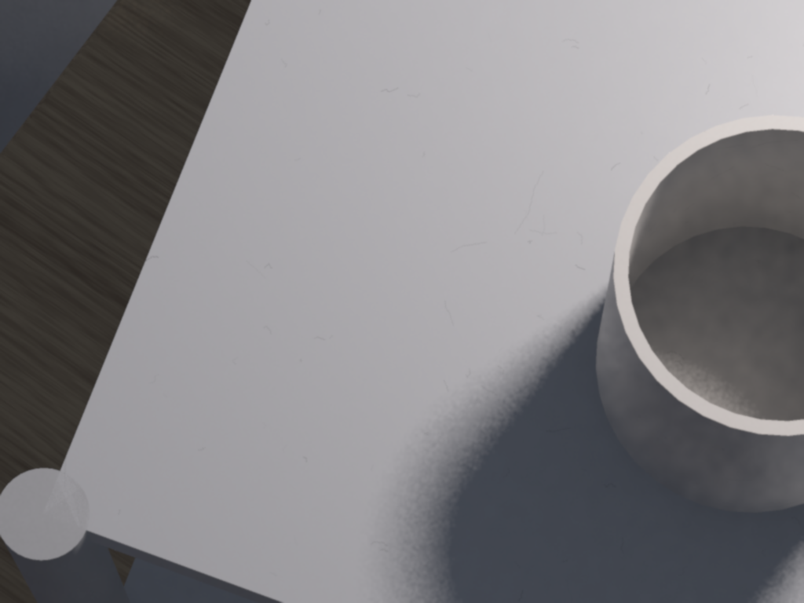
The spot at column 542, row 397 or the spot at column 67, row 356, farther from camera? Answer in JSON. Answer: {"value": "spot at column 67, row 356"}
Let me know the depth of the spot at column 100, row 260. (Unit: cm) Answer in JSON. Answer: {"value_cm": 134.0}
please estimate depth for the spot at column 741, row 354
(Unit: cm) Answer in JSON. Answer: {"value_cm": 81.4}
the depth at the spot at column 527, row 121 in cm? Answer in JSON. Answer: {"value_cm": 83.3}
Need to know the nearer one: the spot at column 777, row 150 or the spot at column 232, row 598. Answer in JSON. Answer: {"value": "spot at column 777, row 150"}
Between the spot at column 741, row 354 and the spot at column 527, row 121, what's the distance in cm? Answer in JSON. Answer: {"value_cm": 7.4}
